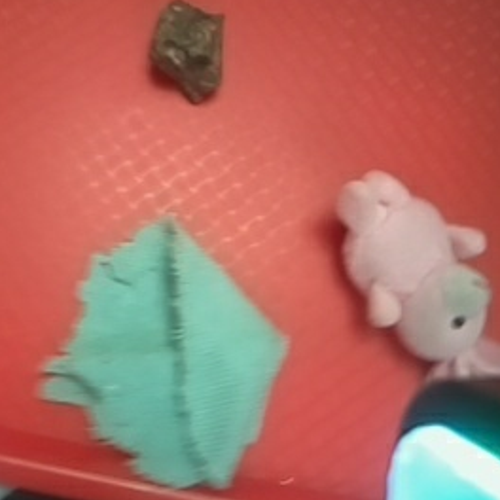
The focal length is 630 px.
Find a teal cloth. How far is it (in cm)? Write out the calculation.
Location: (173, 360)
Endpoints: (82, 286), (258, 430)
Size in pixels = √((258 - 82)² + (430 - 286)²) = 227 px
Real size ≈ 9.3 cm
Distance from the camera = focal length · real size / size in pixels = 630 · 9.3 / 227 = 25.8 cm
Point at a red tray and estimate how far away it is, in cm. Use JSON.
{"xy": [421, 19], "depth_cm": 30.3}
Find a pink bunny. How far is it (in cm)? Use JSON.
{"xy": [404, 256], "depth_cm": 25.1}
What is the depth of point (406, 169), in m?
0.289
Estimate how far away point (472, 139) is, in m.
0.295
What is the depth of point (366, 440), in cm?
26.6
